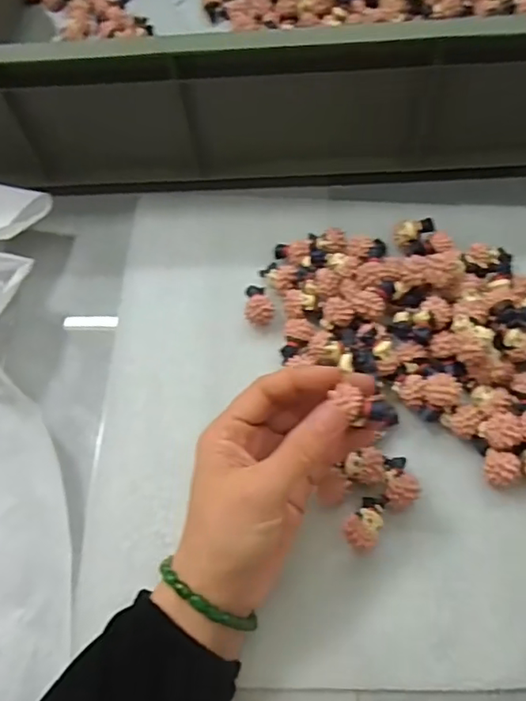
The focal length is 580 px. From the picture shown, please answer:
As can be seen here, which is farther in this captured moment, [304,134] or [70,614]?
[304,134]

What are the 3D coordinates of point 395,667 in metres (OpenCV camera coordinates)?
(0.067, 0.161, 0.294)

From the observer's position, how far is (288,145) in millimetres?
450

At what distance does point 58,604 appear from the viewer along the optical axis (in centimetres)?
31.8

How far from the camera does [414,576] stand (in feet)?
1.027

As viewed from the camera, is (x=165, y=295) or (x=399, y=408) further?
(x=165, y=295)

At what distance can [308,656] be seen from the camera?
0.299 meters

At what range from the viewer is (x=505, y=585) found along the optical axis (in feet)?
1.016

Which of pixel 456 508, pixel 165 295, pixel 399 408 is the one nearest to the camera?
pixel 456 508

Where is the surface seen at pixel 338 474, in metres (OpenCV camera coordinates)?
(0.043, 0.070, 0.330)

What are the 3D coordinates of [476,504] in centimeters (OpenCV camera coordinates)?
(12.1, 8.7, 33.0)

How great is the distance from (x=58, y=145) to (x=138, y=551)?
0.303 meters

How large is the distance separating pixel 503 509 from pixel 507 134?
27.9 centimetres

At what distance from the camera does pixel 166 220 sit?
0.451 meters

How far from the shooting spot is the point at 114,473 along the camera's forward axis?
0.350m

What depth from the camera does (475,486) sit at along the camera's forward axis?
0.334 meters

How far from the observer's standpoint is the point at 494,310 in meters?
0.354

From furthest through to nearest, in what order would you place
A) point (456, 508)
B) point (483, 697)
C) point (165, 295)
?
point (165, 295) → point (456, 508) → point (483, 697)

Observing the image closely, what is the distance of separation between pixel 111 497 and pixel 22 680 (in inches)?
3.93

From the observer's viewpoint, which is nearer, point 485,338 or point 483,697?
point 483,697

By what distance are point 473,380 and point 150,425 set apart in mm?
200

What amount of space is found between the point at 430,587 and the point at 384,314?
0.168 meters

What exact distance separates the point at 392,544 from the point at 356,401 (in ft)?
0.327
